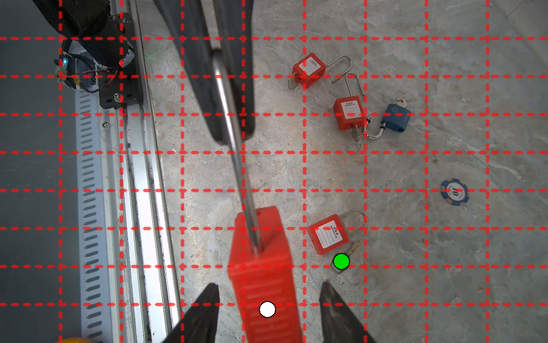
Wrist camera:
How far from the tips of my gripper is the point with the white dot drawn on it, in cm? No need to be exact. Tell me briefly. Roughly 4 centimetres.
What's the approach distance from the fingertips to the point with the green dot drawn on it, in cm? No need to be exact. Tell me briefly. About 14 centimetres, forward only.
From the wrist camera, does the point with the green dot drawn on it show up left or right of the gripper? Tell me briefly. Right, judging by the image.
